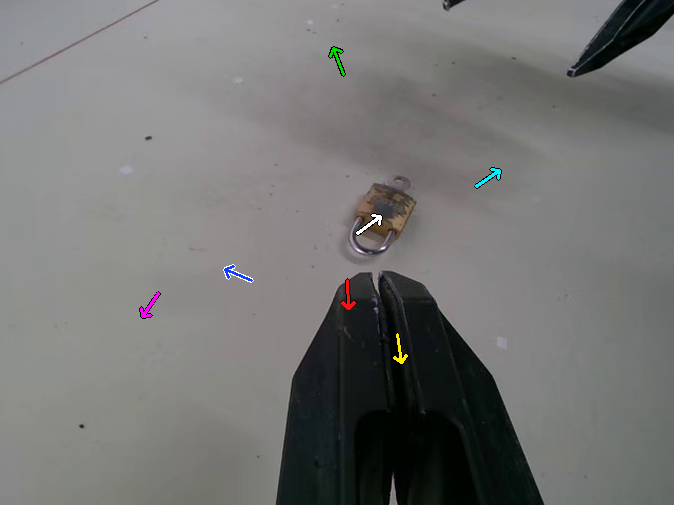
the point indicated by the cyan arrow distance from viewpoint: 230 mm
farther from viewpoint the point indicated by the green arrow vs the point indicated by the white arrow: the point indicated by the green arrow
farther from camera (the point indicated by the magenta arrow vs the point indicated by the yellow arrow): the point indicated by the magenta arrow
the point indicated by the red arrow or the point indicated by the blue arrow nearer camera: the point indicated by the red arrow
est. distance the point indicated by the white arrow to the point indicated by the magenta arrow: 108 mm
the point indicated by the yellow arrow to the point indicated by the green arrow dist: 265 mm
